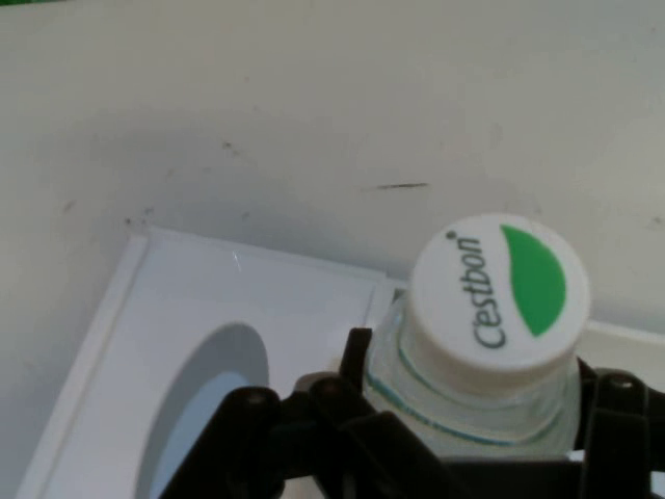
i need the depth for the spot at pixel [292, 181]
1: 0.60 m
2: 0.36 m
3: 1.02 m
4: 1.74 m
2
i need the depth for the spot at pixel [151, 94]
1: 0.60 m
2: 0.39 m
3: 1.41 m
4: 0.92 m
2
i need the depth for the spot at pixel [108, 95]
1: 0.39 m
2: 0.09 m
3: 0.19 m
1
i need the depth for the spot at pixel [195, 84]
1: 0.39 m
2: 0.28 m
1
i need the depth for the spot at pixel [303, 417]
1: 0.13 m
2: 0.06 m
1
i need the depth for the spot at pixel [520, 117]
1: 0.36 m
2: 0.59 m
1
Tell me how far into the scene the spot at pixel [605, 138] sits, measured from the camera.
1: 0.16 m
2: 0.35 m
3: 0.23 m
2
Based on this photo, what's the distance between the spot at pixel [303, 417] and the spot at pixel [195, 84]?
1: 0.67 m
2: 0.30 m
2
